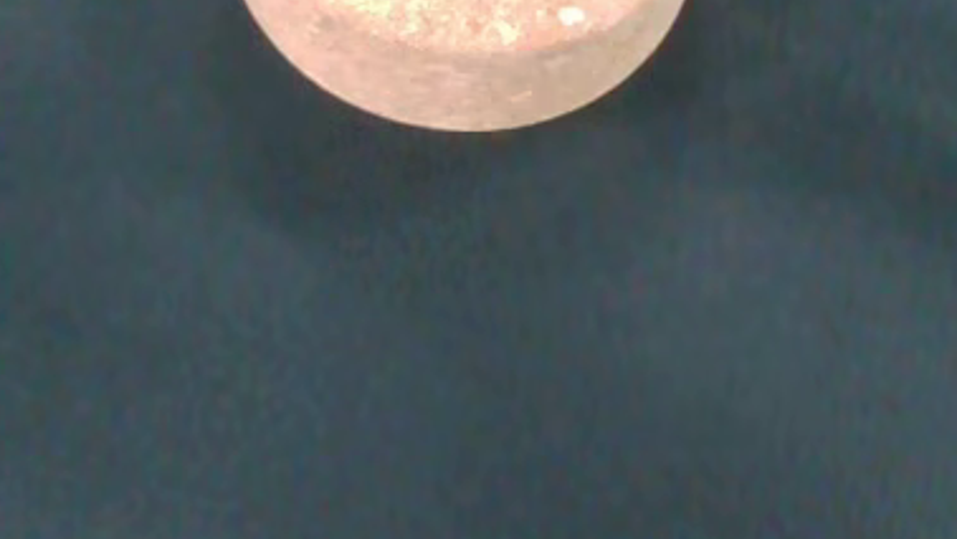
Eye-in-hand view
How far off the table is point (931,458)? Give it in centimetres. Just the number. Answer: 0.0
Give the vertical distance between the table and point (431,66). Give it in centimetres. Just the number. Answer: 2.0
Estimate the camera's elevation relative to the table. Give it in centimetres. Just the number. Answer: 22.5
